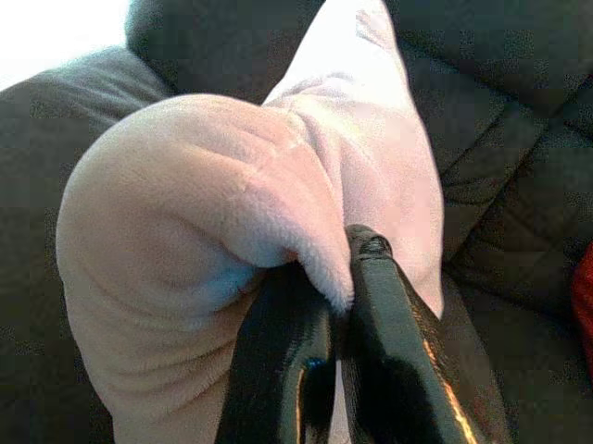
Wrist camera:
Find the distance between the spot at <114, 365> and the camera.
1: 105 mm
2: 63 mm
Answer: 1
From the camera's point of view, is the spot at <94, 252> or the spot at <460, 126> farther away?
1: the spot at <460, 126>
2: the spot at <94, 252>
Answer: 1
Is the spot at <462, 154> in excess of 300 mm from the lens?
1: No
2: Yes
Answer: 2
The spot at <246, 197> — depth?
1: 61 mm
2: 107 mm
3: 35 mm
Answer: 1
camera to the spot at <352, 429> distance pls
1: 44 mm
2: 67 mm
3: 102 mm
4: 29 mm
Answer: 2
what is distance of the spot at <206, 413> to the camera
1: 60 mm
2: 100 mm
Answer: 2
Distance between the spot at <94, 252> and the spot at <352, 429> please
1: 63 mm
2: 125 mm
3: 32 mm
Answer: 1
